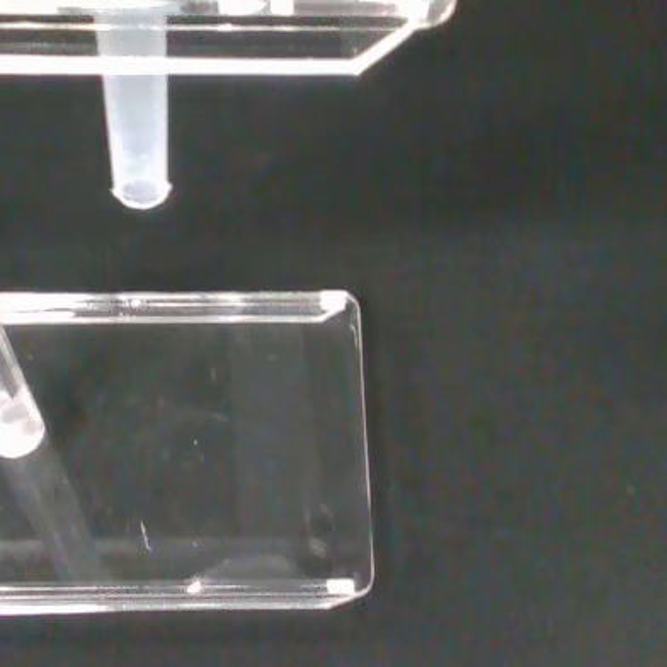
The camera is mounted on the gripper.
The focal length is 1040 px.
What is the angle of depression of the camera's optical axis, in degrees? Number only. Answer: 57
